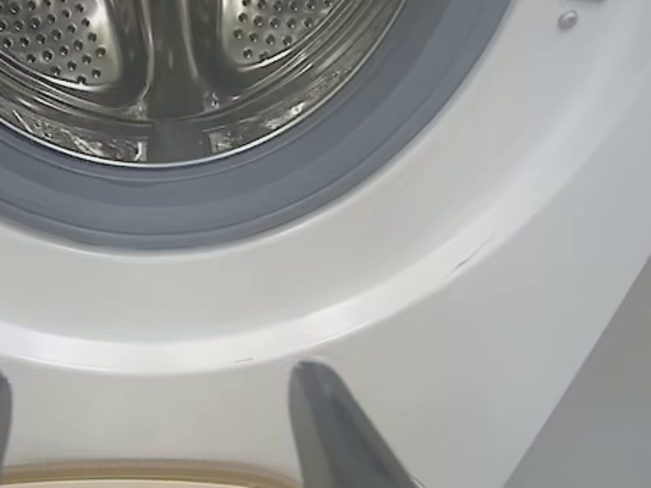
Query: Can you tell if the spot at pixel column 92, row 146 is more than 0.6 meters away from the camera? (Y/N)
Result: N
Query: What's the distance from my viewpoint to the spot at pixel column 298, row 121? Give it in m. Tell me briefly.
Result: I'd say 0.370 meters.
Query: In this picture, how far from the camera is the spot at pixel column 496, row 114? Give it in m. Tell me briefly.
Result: Close to 0.373 meters.
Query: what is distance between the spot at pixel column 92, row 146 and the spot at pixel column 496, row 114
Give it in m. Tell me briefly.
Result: Best guess: 0.202 meters.
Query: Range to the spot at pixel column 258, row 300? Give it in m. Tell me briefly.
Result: Looks like 0.406 meters.
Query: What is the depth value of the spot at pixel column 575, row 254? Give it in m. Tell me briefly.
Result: 0.415 meters from the camera.
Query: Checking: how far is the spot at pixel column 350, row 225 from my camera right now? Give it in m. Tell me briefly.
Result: That's 0.393 meters.
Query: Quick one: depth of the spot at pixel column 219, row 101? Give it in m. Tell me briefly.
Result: 0.378 meters or so.
